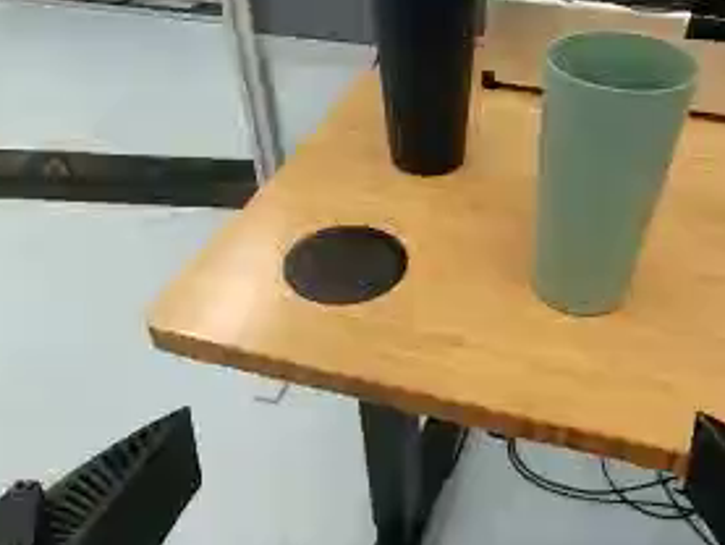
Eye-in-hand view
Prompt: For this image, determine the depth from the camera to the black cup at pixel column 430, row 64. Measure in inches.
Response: Close to 19.4 inches.

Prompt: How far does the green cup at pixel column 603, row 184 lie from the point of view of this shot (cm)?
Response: Approximately 34.2 centimetres.

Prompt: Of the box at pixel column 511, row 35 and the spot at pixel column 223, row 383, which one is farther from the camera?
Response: The spot at pixel column 223, row 383, I'd say.

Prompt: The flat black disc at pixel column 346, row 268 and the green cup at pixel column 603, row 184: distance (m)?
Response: Best guess: 0.203 metres.

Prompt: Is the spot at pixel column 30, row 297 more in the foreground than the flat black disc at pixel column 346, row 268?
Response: no

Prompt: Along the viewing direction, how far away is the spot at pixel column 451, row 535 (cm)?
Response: Somewhere near 101.1 centimetres.

